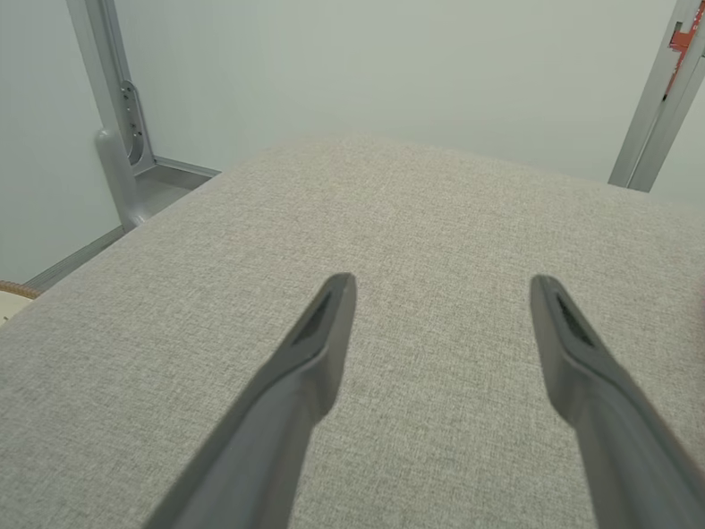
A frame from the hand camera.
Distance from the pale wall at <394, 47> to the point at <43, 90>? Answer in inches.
The actual distance between the point at <43, 90> and the pale wall at <394, 47> is close to 19.6 in.
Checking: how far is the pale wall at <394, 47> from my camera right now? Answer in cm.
Relative to the camera, the pale wall at <394, 47> sits at a depth of 71.9 cm.
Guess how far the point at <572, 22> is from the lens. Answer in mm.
From where the picture was taken, the point at <572, 22> is about 591 mm away.
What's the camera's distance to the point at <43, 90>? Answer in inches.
The camera sees the point at <43, 90> at a depth of 25.1 in.
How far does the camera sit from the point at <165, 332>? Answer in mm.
Looking through the camera, the point at <165, 332> is about 253 mm away.
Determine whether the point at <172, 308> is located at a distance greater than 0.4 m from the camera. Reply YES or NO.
NO
